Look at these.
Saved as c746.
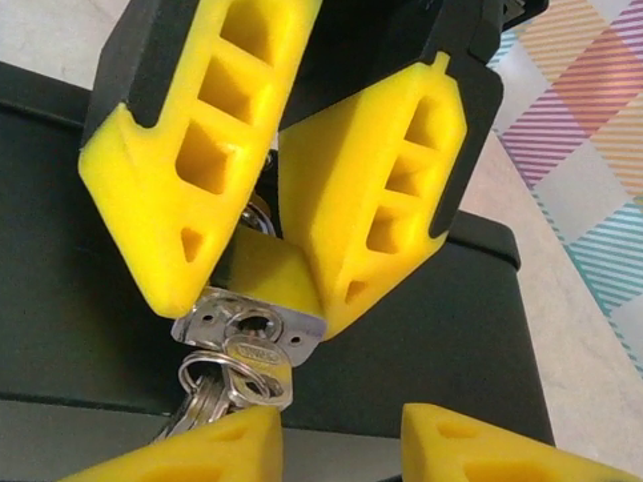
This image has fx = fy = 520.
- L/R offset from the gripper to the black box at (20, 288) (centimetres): 6.9 to the left
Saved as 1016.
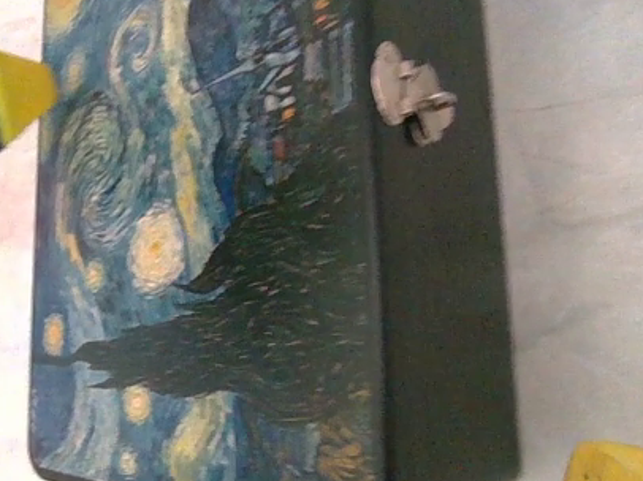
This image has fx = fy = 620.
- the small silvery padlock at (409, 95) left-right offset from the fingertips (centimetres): 4.4 to the right
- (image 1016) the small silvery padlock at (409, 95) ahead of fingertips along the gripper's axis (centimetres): 10.2
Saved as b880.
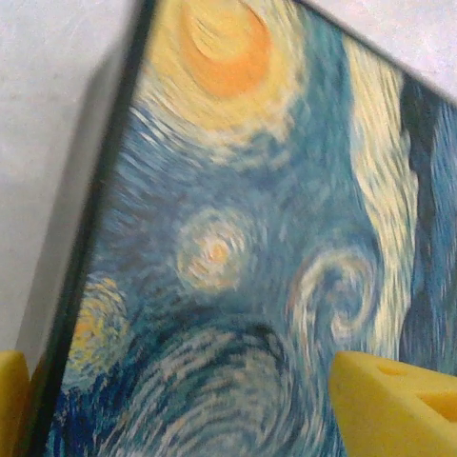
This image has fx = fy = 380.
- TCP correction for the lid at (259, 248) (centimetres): 2.0 to the right and 2.6 up
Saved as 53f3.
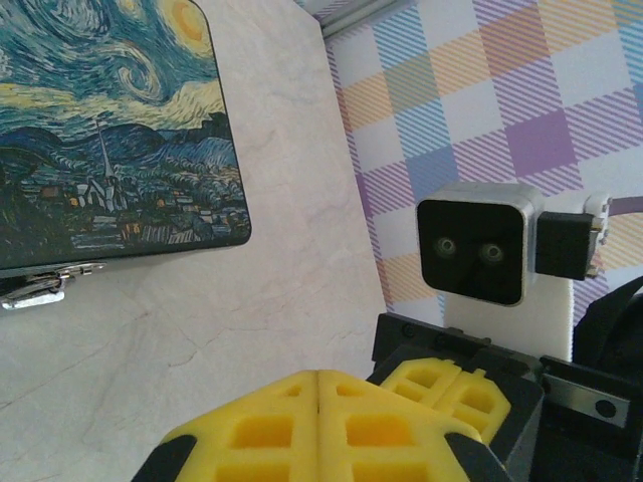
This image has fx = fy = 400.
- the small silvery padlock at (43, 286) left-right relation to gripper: left
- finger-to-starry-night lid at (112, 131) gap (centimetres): 17.5
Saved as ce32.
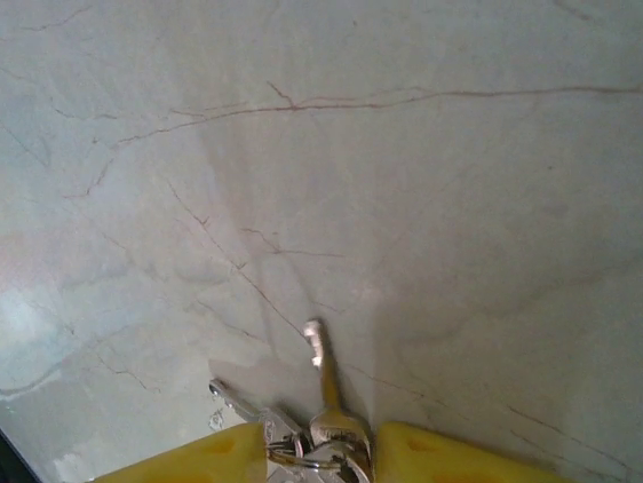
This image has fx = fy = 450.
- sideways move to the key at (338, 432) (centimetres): 0.4 to the right
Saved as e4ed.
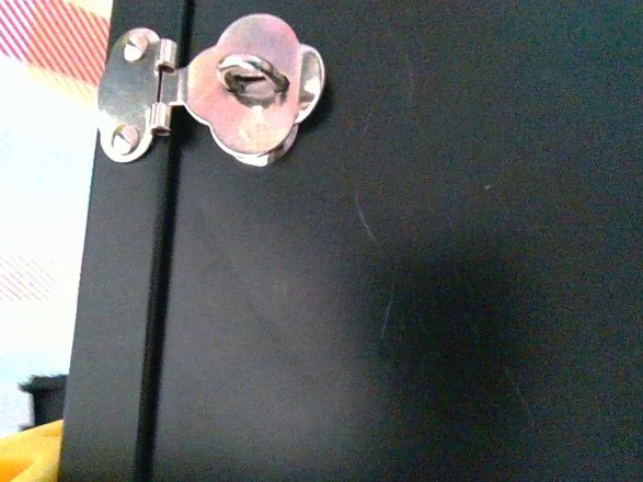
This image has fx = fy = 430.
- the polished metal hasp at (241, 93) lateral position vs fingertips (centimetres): 1.3 to the left
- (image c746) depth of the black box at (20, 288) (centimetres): 11.2
